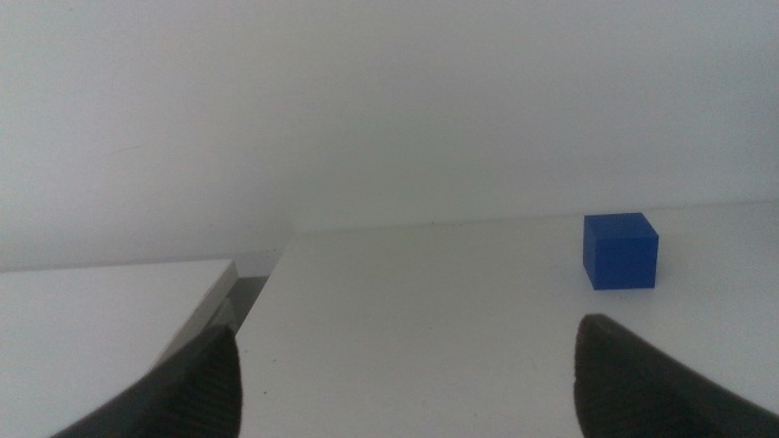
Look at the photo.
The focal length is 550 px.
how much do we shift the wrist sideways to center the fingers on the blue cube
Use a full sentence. The TCP must translate sideways to align with the blue cube, by 193 mm to the right.
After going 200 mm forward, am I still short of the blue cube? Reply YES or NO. YES
